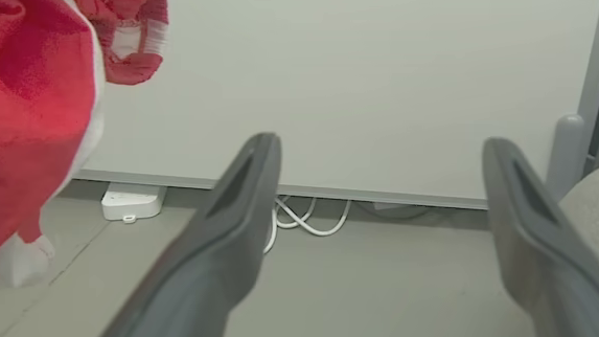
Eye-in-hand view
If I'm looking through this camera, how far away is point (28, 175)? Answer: 16.4 cm.
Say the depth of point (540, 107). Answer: 68.7 cm.
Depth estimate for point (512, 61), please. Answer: 66.1 cm.
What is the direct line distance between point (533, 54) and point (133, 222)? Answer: 71.3 cm.
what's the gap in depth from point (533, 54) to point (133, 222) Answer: 30.1 cm.
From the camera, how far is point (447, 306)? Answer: 72.7 cm.
